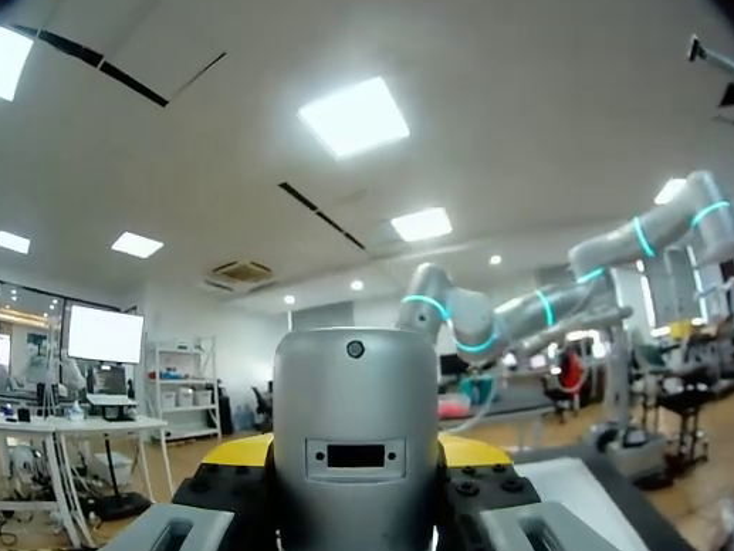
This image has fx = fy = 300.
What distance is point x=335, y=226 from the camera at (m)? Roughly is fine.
Estimated at 3.40 metres.
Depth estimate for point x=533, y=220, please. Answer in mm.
I'd estimate 3416 millimetres.
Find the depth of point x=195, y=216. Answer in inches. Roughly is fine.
I'd say 108 inches.
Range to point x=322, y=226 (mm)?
The camera is 3370 millimetres from point x=322, y=226.
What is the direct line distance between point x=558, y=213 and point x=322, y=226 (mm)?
They're about 2933 millimetres apart.
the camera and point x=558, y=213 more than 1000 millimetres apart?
yes
